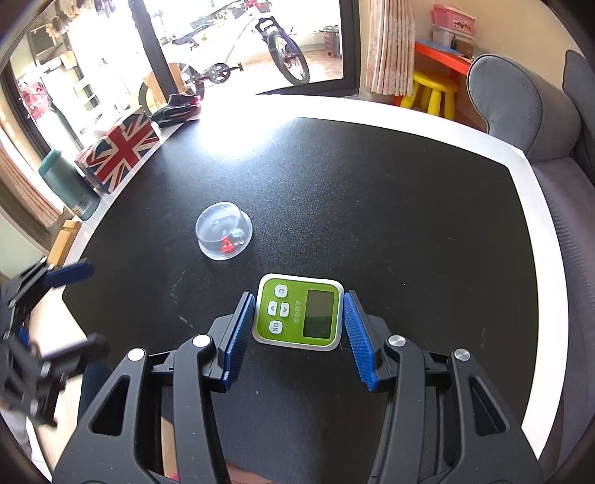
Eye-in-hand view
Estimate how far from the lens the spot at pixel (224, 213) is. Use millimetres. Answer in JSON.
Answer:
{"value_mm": 215}
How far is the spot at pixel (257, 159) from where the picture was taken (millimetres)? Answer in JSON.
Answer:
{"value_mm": 295}
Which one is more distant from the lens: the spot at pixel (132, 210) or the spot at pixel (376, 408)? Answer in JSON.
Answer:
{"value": "spot at pixel (132, 210)"}
